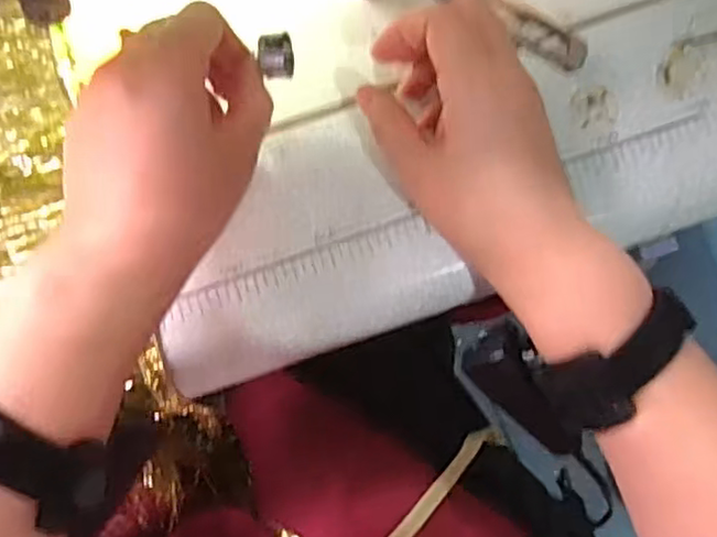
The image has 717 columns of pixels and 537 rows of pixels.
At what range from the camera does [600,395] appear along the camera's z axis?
30.7 centimetres

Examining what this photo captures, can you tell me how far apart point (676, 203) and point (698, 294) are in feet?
2.40

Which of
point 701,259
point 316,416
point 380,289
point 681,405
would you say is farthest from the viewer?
point 701,259

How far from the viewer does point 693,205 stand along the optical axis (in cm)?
36.4

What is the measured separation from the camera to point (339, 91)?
14.90 inches

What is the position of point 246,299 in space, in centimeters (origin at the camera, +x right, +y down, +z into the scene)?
(-5.7, 1.6, 36.6)

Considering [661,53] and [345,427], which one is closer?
[661,53]

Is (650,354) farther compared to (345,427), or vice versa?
(345,427)

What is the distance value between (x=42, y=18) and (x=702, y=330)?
3.276 ft

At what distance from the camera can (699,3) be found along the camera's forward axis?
0.37 m

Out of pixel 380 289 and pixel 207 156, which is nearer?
pixel 207 156

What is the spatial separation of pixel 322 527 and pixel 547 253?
245 millimetres

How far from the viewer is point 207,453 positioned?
1.752 ft

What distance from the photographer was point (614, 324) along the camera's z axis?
0.30 metres

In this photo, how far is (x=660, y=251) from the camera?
1.01 metres

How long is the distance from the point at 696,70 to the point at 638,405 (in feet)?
0.59

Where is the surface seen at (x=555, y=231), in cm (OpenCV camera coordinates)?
(8.4, -1.6, 30.3)

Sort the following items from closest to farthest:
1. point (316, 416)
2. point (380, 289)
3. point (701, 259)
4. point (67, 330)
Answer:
point (67, 330)
point (380, 289)
point (316, 416)
point (701, 259)

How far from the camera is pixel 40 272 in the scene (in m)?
0.28

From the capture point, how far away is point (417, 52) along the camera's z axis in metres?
0.33

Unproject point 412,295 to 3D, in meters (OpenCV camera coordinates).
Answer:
(0.028, 0.014, 0.368)

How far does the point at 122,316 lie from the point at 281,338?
0.333 ft

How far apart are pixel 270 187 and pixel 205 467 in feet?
0.82
